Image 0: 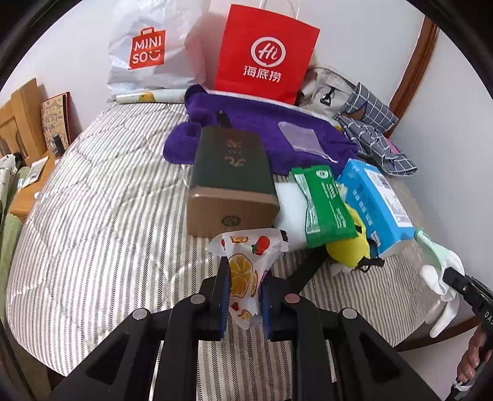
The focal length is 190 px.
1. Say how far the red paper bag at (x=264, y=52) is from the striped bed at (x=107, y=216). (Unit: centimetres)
46.8
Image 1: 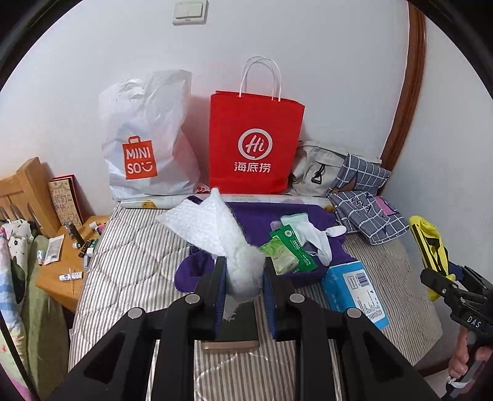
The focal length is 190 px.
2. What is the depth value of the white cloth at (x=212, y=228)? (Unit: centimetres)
12.8
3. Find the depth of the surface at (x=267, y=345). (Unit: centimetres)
25.8
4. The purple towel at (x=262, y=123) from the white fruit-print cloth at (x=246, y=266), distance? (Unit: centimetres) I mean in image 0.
34.4
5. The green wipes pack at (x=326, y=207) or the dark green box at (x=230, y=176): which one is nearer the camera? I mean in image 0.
dark green box
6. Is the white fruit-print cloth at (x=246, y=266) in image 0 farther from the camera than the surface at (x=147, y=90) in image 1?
No.
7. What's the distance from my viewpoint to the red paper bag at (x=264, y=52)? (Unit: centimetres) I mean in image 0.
33.1
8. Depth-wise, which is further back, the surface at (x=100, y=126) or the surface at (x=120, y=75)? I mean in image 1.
surface at (x=100, y=126)
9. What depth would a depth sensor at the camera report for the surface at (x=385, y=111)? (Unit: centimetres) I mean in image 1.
50.0
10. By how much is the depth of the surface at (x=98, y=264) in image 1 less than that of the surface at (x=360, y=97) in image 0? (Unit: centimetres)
6.6
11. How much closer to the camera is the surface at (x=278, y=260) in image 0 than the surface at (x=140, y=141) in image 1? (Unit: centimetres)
15.0
